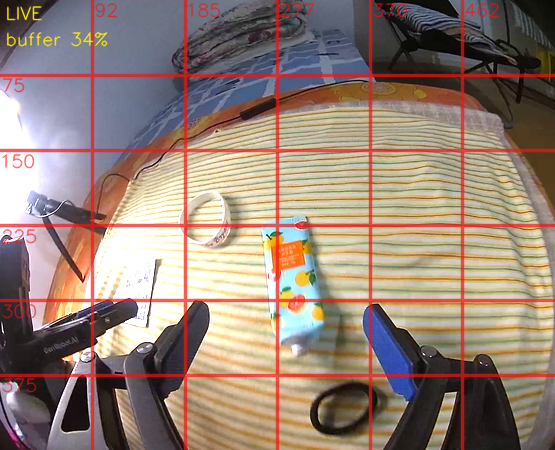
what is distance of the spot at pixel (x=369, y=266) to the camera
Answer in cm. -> 14.3 centimetres.
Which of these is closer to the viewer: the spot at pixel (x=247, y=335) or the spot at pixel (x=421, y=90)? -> The spot at pixel (x=247, y=335).
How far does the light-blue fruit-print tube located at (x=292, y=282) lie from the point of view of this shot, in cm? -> 14.6 centimetres.
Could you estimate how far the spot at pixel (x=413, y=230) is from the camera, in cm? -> 14.4 centimetres.
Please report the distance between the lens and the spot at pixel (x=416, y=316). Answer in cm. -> 11.3 centimetres.
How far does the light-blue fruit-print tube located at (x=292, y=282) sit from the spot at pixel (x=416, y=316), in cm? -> 8.7 centimetres.
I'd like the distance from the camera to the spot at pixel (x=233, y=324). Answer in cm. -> 15.2 centimetres.
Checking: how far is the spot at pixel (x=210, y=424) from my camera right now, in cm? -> 11.0 centimetres.
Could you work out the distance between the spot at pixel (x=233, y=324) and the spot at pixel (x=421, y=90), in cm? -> 43.9 centimetres.
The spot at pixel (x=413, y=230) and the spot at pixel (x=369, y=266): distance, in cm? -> 4.5 centimetres.
